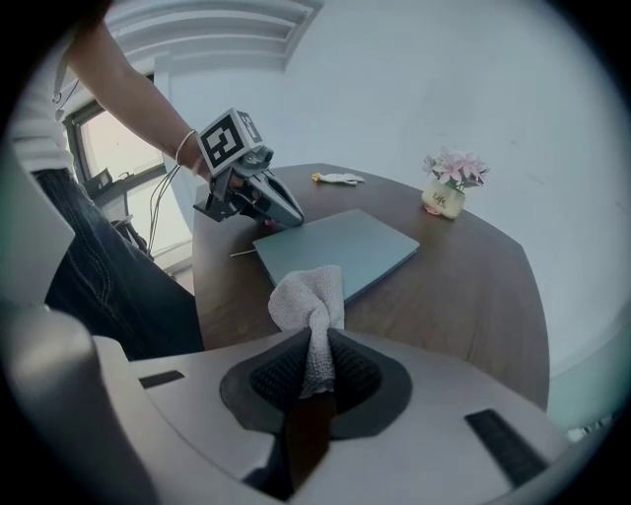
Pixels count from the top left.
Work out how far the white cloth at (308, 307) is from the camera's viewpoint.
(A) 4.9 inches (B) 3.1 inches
A
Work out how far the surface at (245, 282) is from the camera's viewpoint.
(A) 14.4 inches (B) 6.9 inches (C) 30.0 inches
B
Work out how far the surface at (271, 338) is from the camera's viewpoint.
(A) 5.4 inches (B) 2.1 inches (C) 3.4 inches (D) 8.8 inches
C
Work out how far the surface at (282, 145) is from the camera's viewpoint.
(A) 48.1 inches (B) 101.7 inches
A
